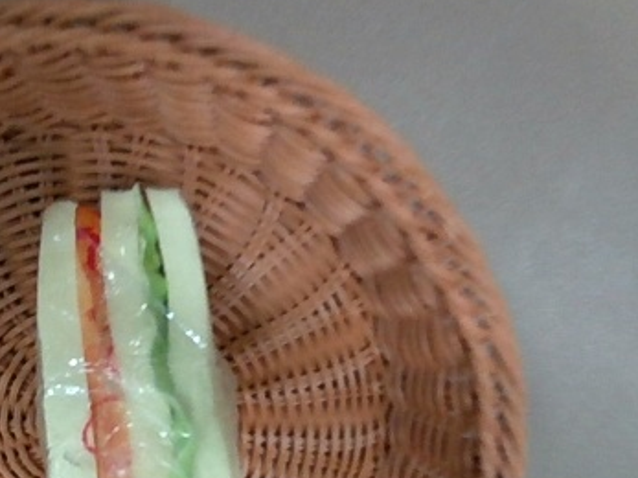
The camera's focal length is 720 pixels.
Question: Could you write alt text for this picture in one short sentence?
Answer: A plastic-wrapped sandwich rests in a round brown wicker basket on a grey surface.

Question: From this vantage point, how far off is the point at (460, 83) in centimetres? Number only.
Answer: 26.9

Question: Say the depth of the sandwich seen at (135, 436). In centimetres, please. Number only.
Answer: 18.8

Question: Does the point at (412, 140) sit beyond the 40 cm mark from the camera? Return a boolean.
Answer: false

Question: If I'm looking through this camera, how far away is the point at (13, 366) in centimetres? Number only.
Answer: 25.8

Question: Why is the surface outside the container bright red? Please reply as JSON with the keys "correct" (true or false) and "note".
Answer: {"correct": false, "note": "The surface outside the container is grey, not bright red."}

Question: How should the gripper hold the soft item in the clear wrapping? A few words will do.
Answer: Gently, without squashing it

